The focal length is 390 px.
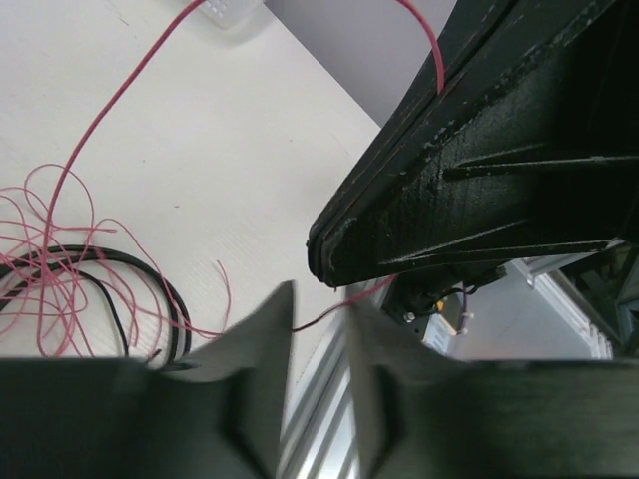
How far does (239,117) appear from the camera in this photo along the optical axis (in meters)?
0.507

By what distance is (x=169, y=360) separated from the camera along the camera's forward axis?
0.317 m

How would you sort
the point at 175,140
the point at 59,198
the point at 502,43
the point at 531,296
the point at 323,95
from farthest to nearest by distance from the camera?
the point at 531,296
the point at 323,95
the point at 175,140
the point at 59,198
the point at 502,43

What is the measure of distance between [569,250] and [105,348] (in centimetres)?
31.0

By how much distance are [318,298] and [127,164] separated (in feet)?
0.792

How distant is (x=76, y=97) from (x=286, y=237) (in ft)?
0.832

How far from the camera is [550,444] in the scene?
2.9cm

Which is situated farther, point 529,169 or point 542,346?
point 542,346

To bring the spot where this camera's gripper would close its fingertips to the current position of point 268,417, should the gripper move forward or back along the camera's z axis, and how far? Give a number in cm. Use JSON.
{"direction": "back", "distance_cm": 4.7}

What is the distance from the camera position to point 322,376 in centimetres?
40.6

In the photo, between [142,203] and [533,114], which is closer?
[533,114]

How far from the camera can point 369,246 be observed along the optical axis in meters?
0.094

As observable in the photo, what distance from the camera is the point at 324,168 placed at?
0.566m

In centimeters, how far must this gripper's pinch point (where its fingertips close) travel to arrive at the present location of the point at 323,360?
28.5

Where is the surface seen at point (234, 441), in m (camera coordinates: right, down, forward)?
(-0.015, 0.034, 0.067)

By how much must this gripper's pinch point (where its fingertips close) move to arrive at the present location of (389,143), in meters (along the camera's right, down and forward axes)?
(0.018, -0.042, -0.055)

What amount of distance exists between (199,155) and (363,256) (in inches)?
15.30

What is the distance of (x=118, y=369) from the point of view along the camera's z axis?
0.037m

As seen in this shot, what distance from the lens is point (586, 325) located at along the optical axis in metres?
0.851

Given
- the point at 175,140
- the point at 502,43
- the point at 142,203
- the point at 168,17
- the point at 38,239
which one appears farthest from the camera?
the point at 168,17

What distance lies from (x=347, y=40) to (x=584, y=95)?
0.709 metres

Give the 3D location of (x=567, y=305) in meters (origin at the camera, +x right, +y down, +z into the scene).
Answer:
(0.531, 0.130, 0.839)

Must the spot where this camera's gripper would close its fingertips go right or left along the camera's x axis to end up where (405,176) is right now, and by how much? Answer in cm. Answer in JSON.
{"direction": "right", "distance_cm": 2.0}

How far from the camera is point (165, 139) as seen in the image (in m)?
0.421

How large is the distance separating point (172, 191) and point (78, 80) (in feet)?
0.480

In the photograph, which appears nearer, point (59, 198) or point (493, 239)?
point (493, 239)

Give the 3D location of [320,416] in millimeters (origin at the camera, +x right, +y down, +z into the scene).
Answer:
(-1, 167, 381)
